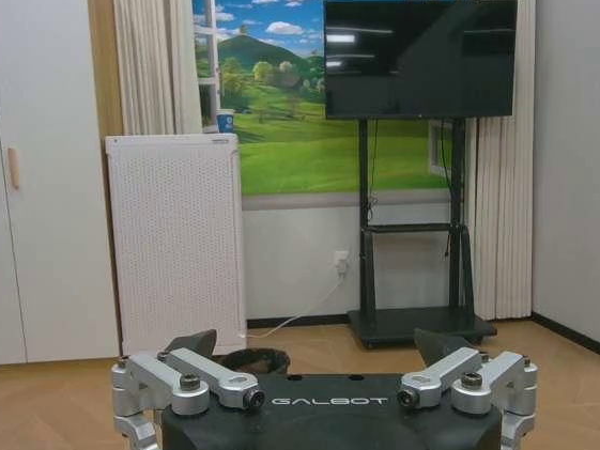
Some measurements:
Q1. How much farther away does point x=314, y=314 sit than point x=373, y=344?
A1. Around 0.35 metres

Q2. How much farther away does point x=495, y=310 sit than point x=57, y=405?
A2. Around 0.81 metres

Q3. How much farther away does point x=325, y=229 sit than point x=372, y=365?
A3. Around 0.50 metres

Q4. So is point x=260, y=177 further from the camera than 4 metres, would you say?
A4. No

